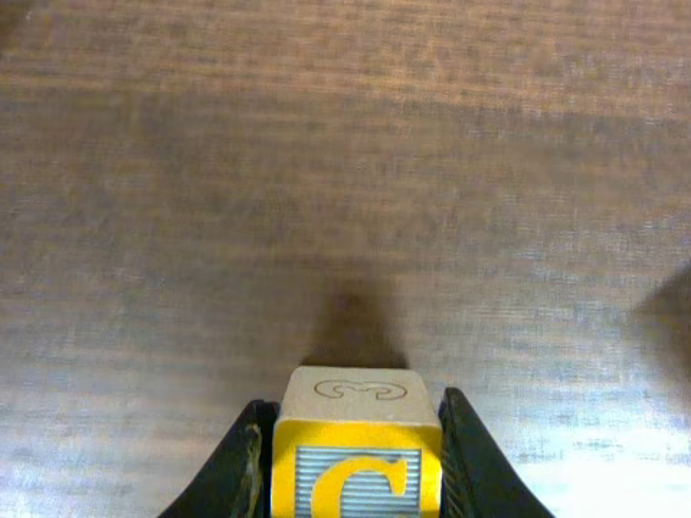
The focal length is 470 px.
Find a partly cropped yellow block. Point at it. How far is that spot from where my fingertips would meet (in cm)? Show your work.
Where the fingertips would meet: pixel (340, 424), depth: about 9.5 cm
Partly cropped yellow block: pixel (359, 433), depth: about 8.2 cm
Ahead = object depth - fingertip depth = 8.2 - 9.5 = -1.3 cm
Right of the fingertips: about 0.3 cm
Down from the fingertips: about -0.3 cm
Total distance = sqrt(ahead^2 + right^2 + down^2) = sqrt((-1.3)^2 + 0.3^2 + (-0.3)^2) = 1.4 cm
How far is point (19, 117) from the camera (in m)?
0.108
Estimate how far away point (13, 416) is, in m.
0.116
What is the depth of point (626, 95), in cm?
10.9
